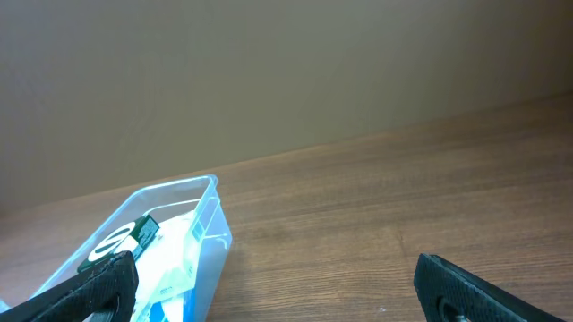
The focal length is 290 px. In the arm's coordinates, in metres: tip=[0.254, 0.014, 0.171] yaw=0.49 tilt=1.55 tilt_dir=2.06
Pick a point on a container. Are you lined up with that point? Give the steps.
Container: at (185, 197)
Where the gripper would land if it went straight down: below the picture
Gap right in the picture ≈ -0.171 m
Gap up in the picture ≈ 0.270 m
Picture right, in the arm's axes = (cos(yaw), sin(yaw)) = (cos(0.49), sin(0.49)) = (0.882, 0.471)
Picture up, in the arm's axes = (-sin(yaw), cos(yaw)) = (-0.471, 0.882)
Move = gap right * picture right + gap up * picture up = -0.171 * (0.882, 0.471) + 0.270 * (-0.471, 0.882) = (-0.278, 0.158) m
Goal = tip + move = (0.254, 0.014) + (-0.278, 0.158) = (-0.024, 0.172) m
Length of the move = sqrt((-0.278)^2 + 0.158^2) = 0.320 m
Lined up (within 0.02 m)? 0.320 >= 0.02, so no
